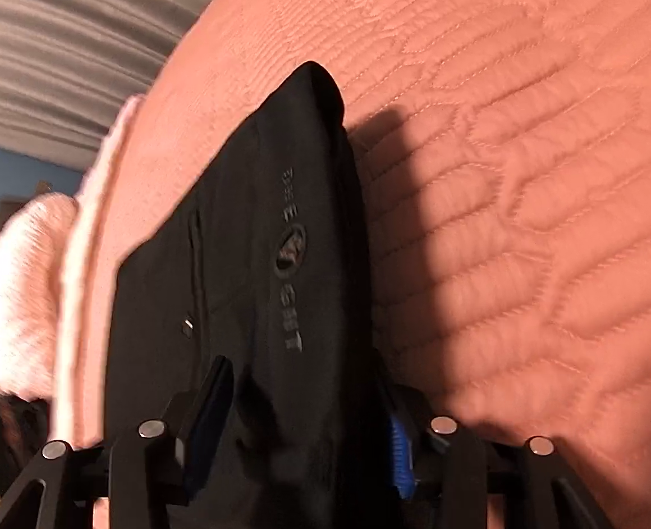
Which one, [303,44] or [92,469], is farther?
[303,44]

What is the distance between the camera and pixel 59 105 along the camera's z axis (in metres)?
1.391

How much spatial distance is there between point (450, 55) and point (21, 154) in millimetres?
2571

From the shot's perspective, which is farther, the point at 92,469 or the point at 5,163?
the point at 5,163

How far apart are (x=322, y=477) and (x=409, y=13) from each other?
26.3cm

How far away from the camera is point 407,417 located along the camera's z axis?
0.268ft

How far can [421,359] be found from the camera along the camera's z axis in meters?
0.128

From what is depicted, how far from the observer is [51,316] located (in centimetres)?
90.0

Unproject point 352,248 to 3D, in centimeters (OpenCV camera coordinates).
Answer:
(0.9, -0.5, 11.4)

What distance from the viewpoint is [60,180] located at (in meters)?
1.781

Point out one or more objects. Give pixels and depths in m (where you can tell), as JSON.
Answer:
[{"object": "grey pleated curtain", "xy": [33, 18]}, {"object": "round logo", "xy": [289, 259], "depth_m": 0.123}, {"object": "pants", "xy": [276, 356]}, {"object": "blanket", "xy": [23, 295], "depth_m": 0.829}]

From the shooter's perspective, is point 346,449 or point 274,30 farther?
point 274,30

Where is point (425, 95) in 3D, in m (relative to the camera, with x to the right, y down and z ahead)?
(0.055, -0.089, 0.163)

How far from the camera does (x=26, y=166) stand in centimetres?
159.4

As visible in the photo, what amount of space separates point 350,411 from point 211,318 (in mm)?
119

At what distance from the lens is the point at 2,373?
26.94 inches

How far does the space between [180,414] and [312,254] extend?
0.217ft

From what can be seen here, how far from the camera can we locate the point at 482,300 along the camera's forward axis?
0.119 m
